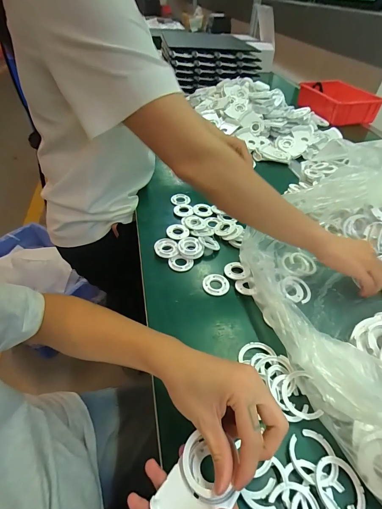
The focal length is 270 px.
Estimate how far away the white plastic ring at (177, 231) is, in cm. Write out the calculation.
Endpoints: (166, 232), (189, 232)
Physical span ≈ 4.7 cm
Span in pixels = 189 − 166 = 23 px
Depth = focal length × physical span / span in pixels = 270 × 4.7 / 23 = 55.2 cm
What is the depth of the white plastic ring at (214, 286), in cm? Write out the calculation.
Endpoints: (202, 285), (229, 285)
Physical span ≈ 4.6 cm
Span in pixels = 229 − 202 = 27 px
Depth = focal length × physical span / span in pixels = 270 × 4.6 / 27 = 46.0 cm
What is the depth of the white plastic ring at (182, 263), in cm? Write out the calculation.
Endpoints: (167, 263), (194, 263)
Physical span ≈ 4.7 cm
Span in pixels = 194 − 167 = 27 px
Depth = focal length × physical span / span in pixels = 270 × 4.7 / 27 = 47.0 cm
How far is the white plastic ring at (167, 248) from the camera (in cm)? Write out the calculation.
Endpoints: (154, 248), (178, 248)
Physical span ≈ 4.5 cm
Span in pixels = 178 − 154 = 24 px
Depth = focal length × physical span / span in pixels = 270 × 4.5 / 24 = 50.6 cm
